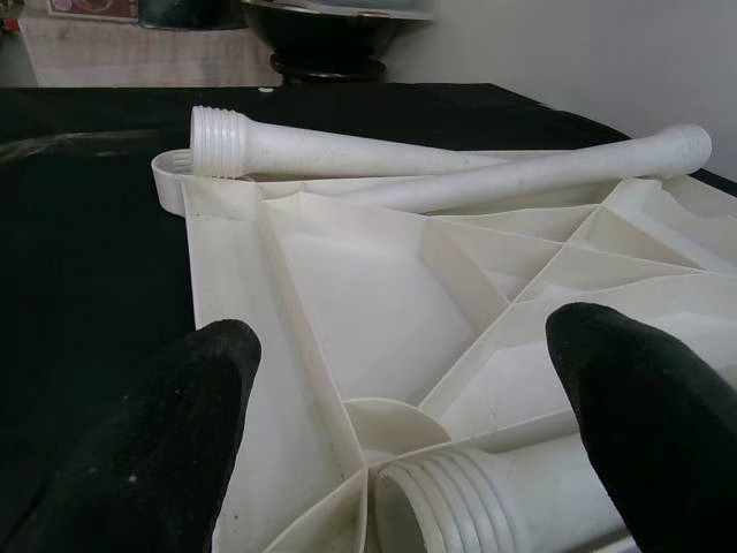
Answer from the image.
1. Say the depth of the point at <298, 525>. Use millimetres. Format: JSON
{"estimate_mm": 152}
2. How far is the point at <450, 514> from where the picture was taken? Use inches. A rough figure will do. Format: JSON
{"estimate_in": 6}
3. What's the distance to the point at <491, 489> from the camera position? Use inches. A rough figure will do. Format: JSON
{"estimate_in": 6}
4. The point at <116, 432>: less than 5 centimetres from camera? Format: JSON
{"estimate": false}
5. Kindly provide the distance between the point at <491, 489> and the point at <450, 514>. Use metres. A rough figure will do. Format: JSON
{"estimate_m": 0.02}
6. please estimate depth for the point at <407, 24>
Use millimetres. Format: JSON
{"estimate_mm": 1074}
